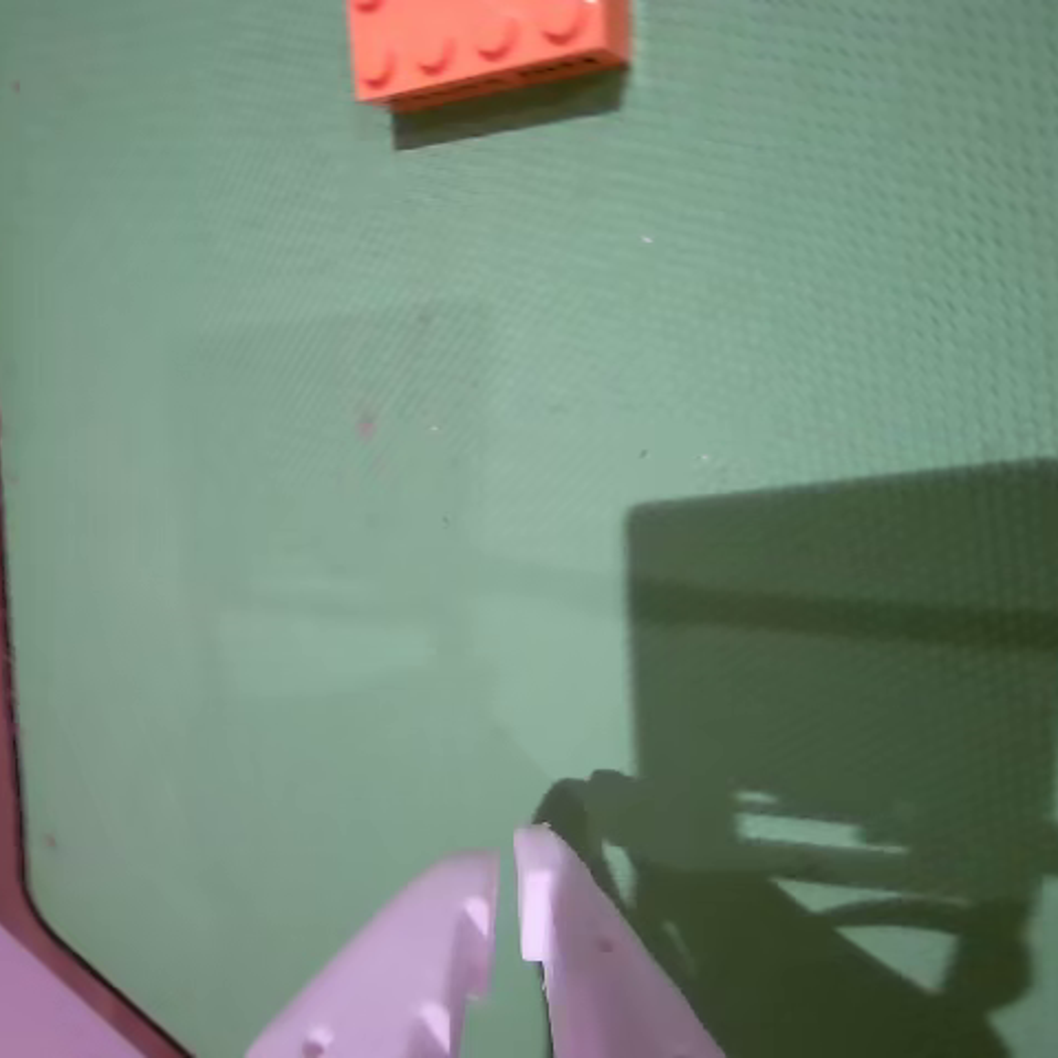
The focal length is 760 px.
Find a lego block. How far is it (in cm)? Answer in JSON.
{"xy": [422, 54], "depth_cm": 9.4}
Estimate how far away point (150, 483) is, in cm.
16.4
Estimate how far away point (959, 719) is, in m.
0.090
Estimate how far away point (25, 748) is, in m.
0.235
